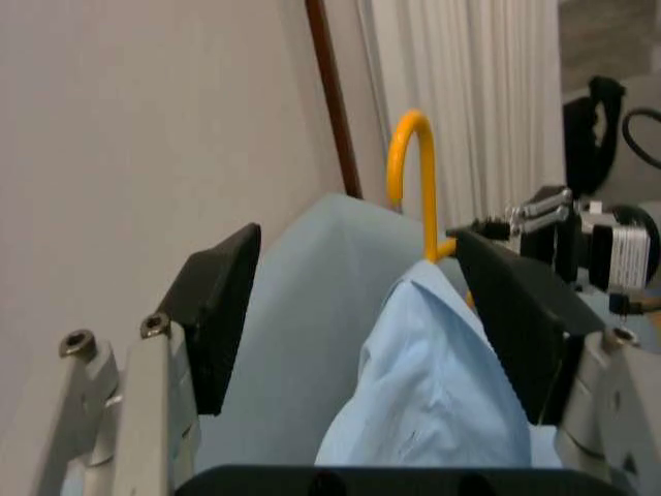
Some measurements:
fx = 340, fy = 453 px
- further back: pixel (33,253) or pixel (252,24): pixel (252,24)
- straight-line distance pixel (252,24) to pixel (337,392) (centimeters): 66.8
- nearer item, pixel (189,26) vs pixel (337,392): pixel (189,26)
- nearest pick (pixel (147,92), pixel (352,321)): pixel (147,92)
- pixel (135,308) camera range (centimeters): 54.0
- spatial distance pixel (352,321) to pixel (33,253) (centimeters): 64.6
